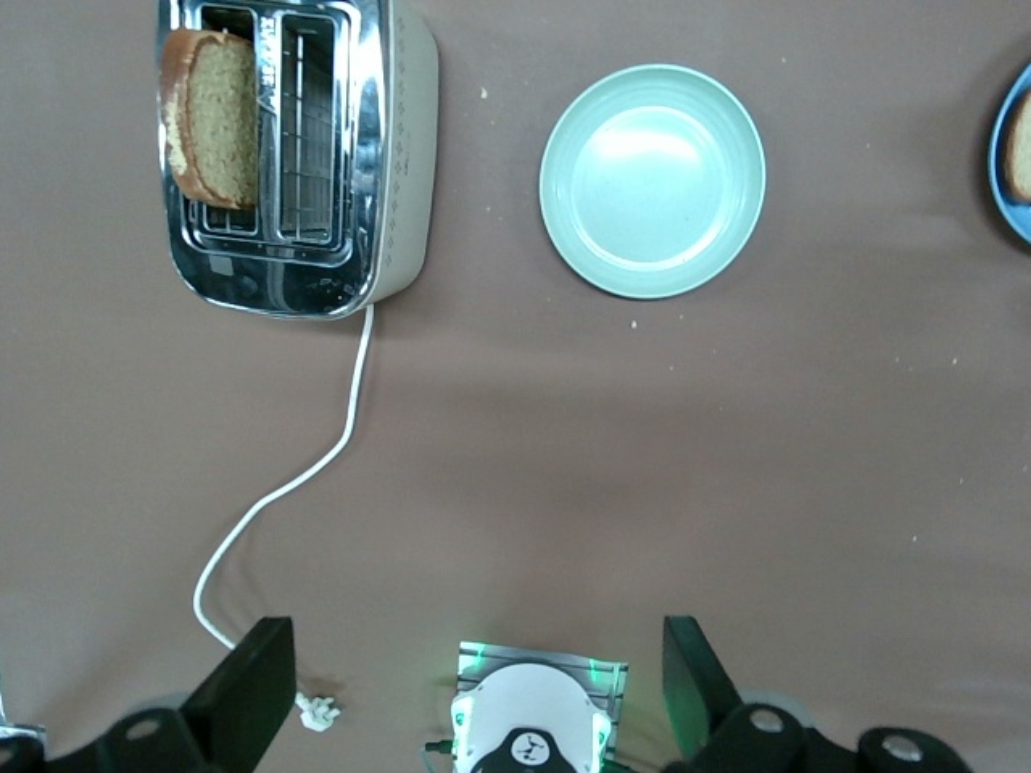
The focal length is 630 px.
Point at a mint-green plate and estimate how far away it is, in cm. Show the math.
Pixel: (653, 169)
Edges: (652, 65), (652, 297)
Size in the image = 297 - 65 = 232 px
Physical size ≈ 19.8 cm
Distance = focal length · physical size / size in the image = 630 · 19.8 / 232 = 53.8 cm
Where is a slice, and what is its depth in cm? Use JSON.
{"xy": [210, 84], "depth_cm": 38.0}
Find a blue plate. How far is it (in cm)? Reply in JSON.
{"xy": [996, 184], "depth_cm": 54.2}
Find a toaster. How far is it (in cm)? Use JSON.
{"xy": [331, 242], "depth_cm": 42.5}
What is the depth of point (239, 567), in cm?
71.2
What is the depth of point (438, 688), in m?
0.741
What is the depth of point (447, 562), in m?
0.694
